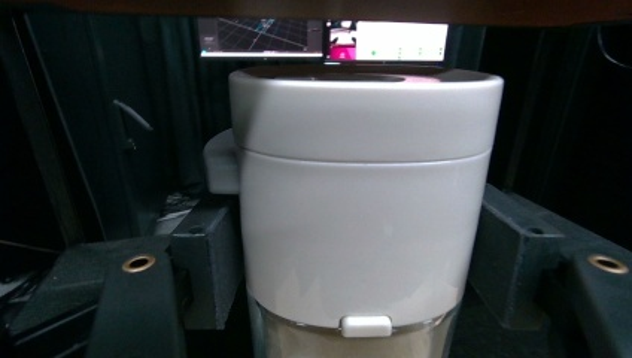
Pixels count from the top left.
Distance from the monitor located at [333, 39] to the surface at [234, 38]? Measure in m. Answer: Estimated: 0.486 meters.
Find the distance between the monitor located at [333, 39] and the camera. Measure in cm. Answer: Approximately 163.9 centimeters.
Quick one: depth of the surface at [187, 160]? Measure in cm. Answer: About 181.5 centimeters.
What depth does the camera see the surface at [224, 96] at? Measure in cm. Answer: It's about 171.0 centimeters away.
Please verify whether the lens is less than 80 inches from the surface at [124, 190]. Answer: Yep
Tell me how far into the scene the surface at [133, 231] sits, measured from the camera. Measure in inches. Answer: 53.1 inches, roughly.
